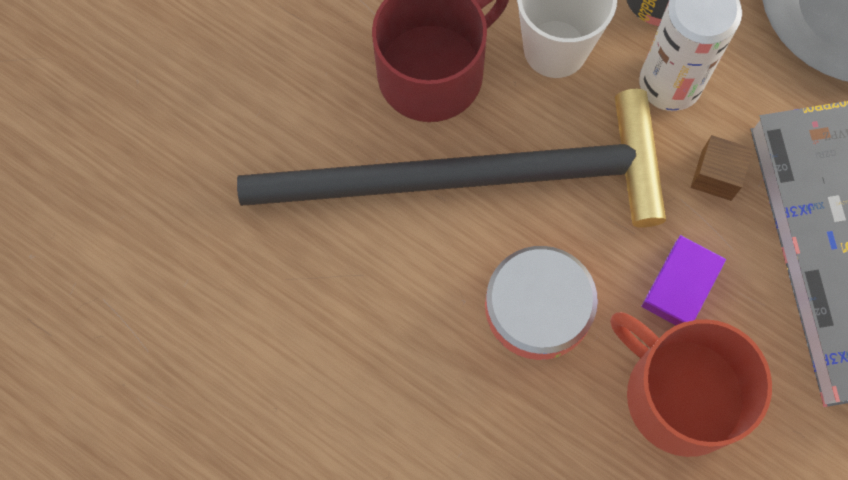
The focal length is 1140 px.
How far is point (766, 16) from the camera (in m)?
0.970
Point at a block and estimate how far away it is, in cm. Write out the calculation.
Location: (683, 282)
Edges: (665, 318), (702, 247)
Size in pixels = sqrt((702 - 665)^2 + (318 - 247)^2) = 80 px
True size: about 6.4 cm
Distance = focal length * true size / size in pixels = 1140 * 6.4 / 80 = 91.2 cm
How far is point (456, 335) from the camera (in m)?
0.896
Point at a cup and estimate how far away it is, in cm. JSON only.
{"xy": [562, 24], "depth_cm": 96.6}
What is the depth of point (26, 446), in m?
0.876
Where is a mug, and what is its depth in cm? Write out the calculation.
Location: (694, 384)
Edges: (627, 390), (766, 361)
Size in pixels = sqrt((766 - 627)^2 + (390 - 361)^2) = 142 px
True size: about 10.5 cm
Distance = focal length * true size / size in pixels = 1140 * 10.5 / 142 = 84.3 cm
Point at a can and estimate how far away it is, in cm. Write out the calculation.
Location: (540, 302)
Edges: (541, 246), (541, 359)
Size in pixels = 359 - 246 = 113 px
True size: about 8.7 cm
Distance = focal length * true size / size in pixels = 1140 * 8.7 / 113 = 87.8 cm
